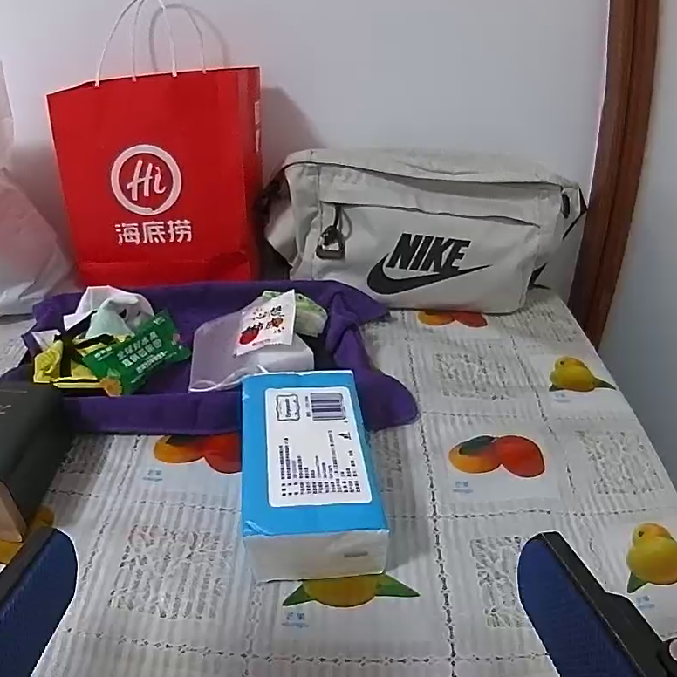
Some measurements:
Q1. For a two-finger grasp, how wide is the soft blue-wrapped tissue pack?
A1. That'd be about 8.9 centimeters.

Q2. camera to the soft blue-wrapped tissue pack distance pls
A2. The soft blue-wrapped tissue pack sits about 34.8 centimeters away.

